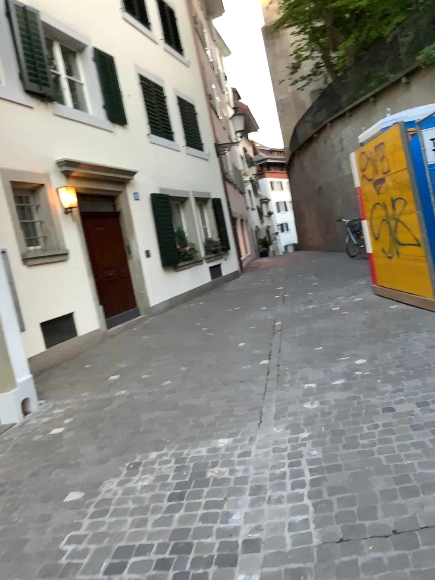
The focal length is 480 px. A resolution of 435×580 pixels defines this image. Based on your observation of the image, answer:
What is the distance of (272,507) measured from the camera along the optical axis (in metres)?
2.36

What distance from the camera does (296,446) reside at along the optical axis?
2.93 metres

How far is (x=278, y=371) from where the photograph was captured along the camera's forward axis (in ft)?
14.8

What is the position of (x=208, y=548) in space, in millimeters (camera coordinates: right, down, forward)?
(-36, 1178, 2160)

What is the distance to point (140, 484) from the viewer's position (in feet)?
9.31

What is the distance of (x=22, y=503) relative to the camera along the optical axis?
2877mm

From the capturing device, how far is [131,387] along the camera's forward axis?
15.8ft

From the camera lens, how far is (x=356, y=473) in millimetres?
2477

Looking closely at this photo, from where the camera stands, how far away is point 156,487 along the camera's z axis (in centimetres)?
278

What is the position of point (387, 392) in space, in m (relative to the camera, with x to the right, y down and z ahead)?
(1.20, 0.76, 3.41)

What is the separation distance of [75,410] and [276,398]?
187 cm

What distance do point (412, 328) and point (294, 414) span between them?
2124 mm

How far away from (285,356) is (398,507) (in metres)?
2.87

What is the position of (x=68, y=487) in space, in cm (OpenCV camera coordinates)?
(-91, 125, 297)

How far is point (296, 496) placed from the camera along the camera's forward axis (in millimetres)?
2410

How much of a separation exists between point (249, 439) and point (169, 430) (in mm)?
695
